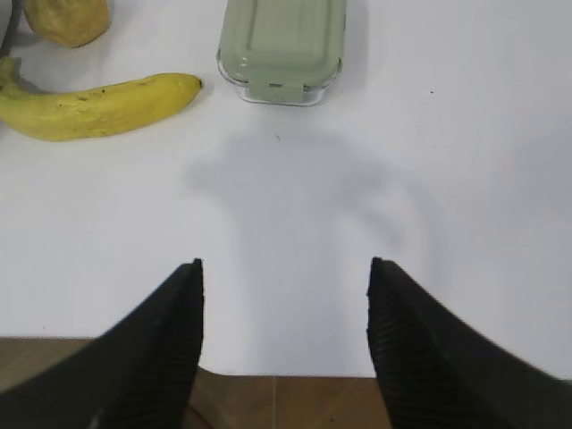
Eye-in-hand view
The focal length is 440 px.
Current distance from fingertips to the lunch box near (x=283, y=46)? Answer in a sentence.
The gap is 11.0 inches.
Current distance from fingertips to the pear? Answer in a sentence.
The gap is 15.4 inches.
